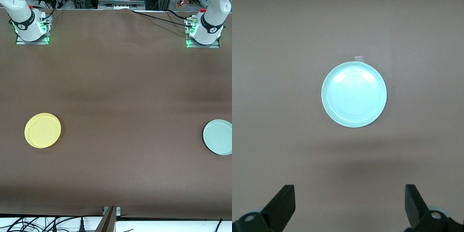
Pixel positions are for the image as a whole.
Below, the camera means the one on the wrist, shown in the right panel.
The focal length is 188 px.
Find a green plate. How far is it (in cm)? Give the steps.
Position in the image: (354, 94)
Opposite edges: (330, 71), (377, 117)
Size in the image = sqrt((377 - 330)**2 + (117 - 71)**2) = 66 px
True size ~ 18.7 cm
Depth = focal length * true size / size in the image = 188 * 18.7 / 66 = 53.3 cm
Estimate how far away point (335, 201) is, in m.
0.581
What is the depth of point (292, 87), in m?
0.545
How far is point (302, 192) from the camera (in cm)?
58.3
